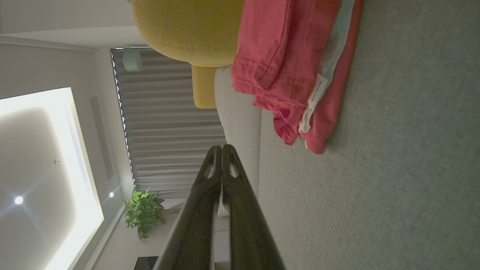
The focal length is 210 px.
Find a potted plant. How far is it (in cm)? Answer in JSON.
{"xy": [144, 214], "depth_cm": 356.8}
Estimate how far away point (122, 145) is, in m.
4.013
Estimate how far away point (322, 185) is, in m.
0.201
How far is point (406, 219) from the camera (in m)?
0.122
